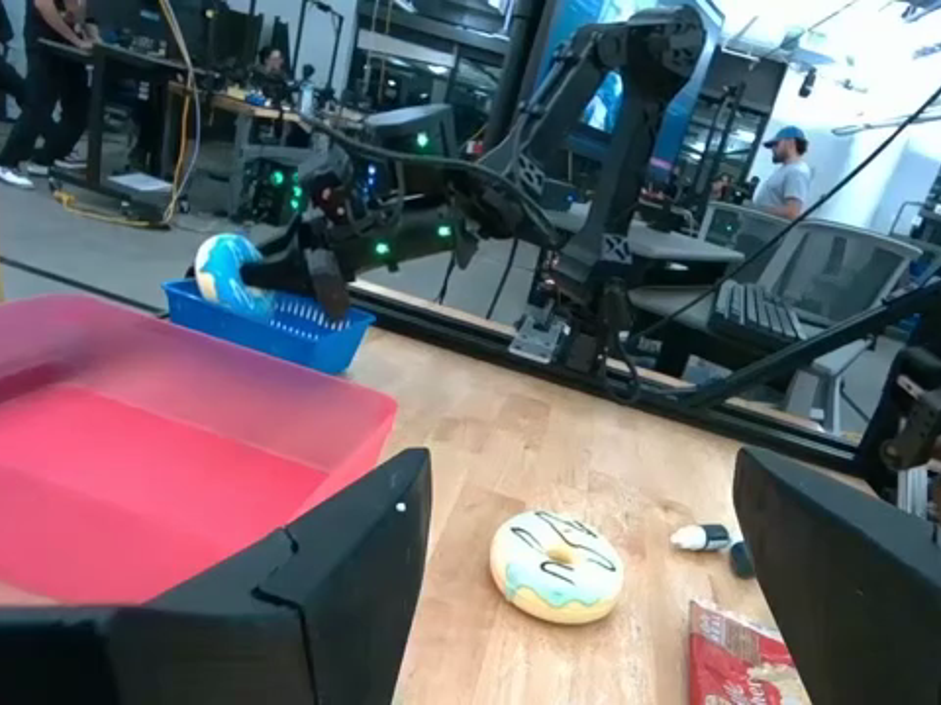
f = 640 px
What gripper opening do I need for the donut seen at <553, 559>?
[A] 8.0 centimetres [B] 5.6 centimetres
A
From the camera, how far is the donut seen at <553, 559>?
[A] 81.9 centimetres [B] 17.2 centimetres [C] 37.5 centimetres
C
